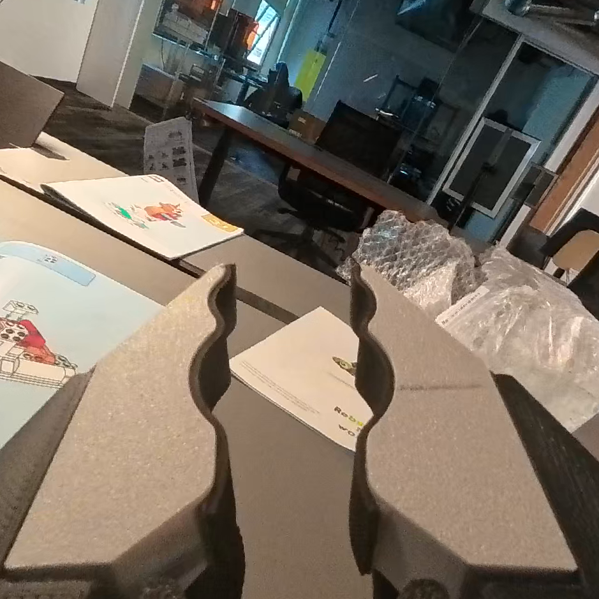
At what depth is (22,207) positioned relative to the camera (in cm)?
38.6

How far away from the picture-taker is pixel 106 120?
455.0 centimetres

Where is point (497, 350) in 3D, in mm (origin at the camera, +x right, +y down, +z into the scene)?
(130, 34, 334)

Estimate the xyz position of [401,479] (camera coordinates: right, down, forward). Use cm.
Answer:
(1.5, 2.6, 7.4)

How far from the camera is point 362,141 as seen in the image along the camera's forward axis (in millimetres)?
3160

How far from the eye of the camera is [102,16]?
4.89 m

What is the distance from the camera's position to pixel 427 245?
0.51 meters

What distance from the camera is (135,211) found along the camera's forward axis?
474mm

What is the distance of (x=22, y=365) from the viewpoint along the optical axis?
23.1cm

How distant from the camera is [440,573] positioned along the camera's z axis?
2.51 inches

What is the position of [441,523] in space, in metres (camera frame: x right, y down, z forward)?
(0.019, 0.030, 0.067)

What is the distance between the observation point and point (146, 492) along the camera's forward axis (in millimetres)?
72
